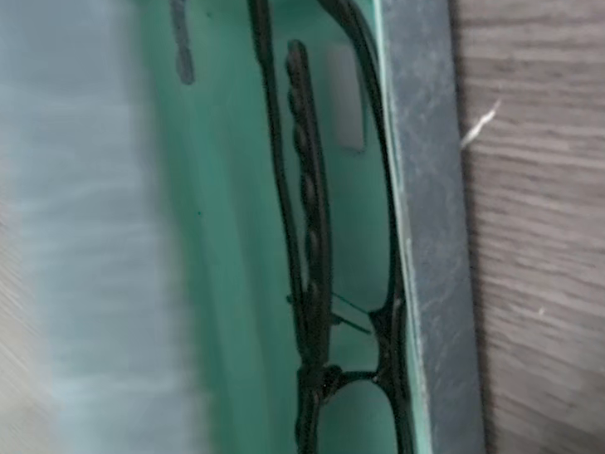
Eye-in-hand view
(1) Are the camera and pixel (41, 291) separated by more than 4.7 cm? (Y/N)
Solution: Y
(2) At what distance from the camera does pixel (418, 65) appear? Give it in cm. Digits only.
Solution: 10.1
(3) dist pixel (472, 174) to pixel (418, 65)? Give it in cm. Digits only.
Solution: 2.1
(4) So how far is pixel (41, 291) from pixel (18, 212)? Give it in cm. Digits only.
Solution: 0.9
